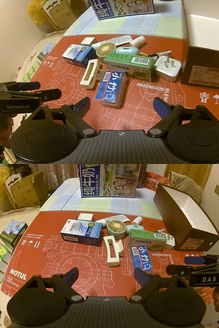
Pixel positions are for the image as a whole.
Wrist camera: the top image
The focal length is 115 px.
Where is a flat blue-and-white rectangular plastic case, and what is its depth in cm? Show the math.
Position in the image: (111, 88)
Edges: (99, 85), (124, 91)
Span in the image = sqrt((124 - 99)^2 + (91 - 85)^2) = 26 px
Real span: about 6.0 cm
Distance from the camera = focal length * real span / span in the image = 115 * 6.0 / 26 = 26.5 cm
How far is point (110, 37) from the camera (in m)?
0.418
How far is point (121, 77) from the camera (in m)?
0.260
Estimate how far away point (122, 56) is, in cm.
26.3
